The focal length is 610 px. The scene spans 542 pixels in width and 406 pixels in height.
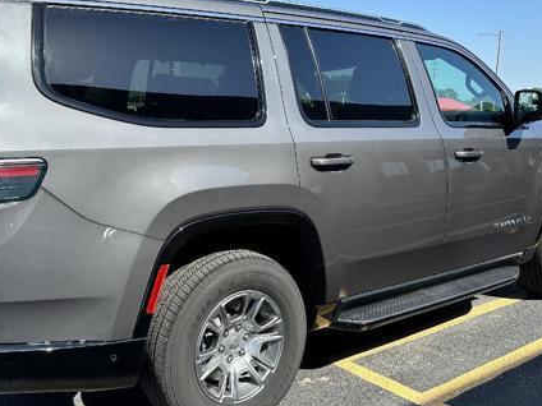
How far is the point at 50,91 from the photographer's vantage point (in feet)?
7.43

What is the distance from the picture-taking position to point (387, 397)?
327 cm

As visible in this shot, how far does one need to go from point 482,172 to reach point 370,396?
163cm

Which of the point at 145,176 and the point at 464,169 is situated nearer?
the point at 145,176

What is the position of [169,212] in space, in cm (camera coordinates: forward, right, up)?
(245, -41, -4)

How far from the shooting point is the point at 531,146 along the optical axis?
14.5 feet

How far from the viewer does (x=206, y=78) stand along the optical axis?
108 inches

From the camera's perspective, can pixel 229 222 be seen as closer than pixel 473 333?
Yes

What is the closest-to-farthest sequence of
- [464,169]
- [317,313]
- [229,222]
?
[229,222] → [317,313] → [464,169]

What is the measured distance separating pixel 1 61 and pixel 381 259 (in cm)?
218

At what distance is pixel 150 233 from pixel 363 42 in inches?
73.2

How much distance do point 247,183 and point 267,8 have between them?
98 centimetres

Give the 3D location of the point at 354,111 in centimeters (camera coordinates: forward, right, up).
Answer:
(336, 45, 49)

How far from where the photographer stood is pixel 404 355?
3.86m

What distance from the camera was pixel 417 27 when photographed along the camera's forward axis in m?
4.09

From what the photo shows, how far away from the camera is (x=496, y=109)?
14.3 ft

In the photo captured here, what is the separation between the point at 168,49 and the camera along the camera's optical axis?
2.66 metres

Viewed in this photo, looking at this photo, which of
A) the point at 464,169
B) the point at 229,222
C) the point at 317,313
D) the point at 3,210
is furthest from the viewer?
the point at 464,169

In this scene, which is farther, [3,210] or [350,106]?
[350,106]

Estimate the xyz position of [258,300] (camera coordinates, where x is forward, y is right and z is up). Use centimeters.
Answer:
(284, -6, -46)

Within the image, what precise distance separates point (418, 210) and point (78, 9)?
84.0 inches

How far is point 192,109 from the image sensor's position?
2.66m

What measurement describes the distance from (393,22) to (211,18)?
4.87 ft
